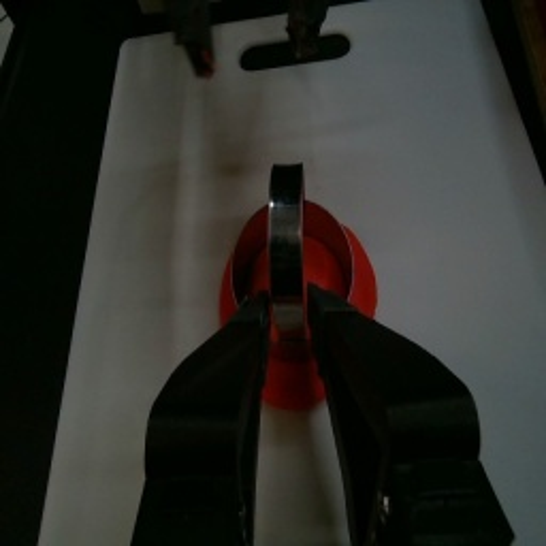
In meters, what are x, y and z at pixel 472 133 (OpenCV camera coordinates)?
(0.122, -0.064, 0.200)

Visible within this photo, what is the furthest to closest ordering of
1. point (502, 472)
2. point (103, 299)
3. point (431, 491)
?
point (103, 299)
point (502, 472)
point (431, 491)

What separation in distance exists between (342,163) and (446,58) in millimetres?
94

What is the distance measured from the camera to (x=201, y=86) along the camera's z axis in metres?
0.232

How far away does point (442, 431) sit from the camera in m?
0.070

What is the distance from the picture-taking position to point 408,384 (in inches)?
3.04

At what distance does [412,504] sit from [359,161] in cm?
16.2

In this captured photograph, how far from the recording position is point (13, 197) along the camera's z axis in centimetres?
21.8

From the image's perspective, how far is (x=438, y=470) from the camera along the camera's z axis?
70 millimetres

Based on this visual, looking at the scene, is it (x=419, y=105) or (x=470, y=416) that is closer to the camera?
(x=470, y=416)

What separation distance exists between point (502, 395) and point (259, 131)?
173 millimetres

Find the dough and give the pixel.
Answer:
(342, 288)

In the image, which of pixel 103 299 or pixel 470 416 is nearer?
pixel 470 416

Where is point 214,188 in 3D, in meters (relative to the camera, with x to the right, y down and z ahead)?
(-0.035, -0.039, 0.206)

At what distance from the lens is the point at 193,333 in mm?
179

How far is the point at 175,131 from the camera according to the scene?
0.222m

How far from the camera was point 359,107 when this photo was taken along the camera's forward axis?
0.700 ft

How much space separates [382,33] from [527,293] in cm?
15.6
